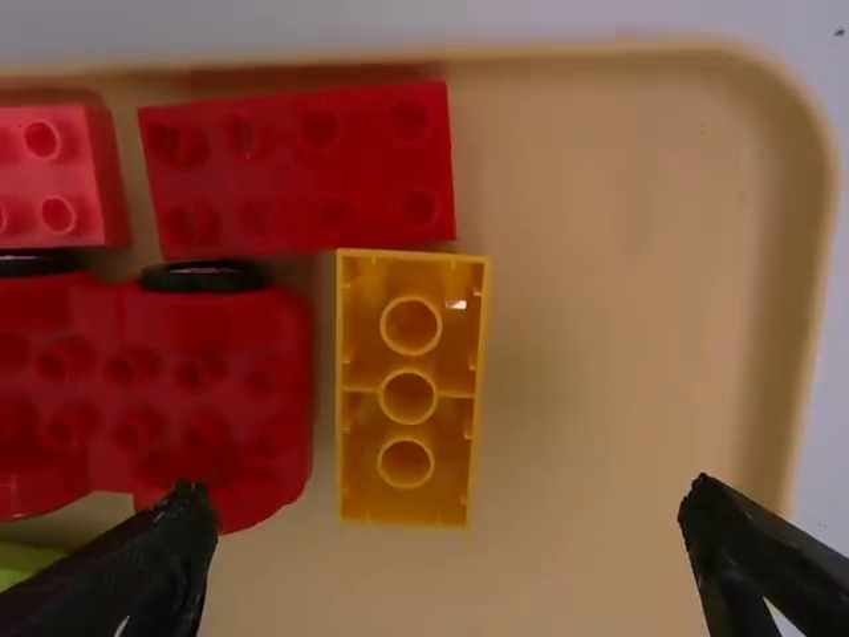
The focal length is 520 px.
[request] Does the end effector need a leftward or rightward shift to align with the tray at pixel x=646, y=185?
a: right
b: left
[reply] a
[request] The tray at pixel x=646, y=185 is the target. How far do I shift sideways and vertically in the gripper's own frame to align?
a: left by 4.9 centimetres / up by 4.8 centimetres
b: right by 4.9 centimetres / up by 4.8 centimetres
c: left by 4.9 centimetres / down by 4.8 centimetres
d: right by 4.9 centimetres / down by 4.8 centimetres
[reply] b
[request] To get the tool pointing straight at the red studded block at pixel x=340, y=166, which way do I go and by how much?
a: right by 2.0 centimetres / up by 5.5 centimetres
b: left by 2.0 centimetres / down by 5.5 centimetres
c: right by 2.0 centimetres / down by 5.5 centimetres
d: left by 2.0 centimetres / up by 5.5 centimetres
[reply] d
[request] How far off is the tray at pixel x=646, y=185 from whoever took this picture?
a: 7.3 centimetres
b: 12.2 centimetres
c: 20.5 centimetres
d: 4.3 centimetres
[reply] b
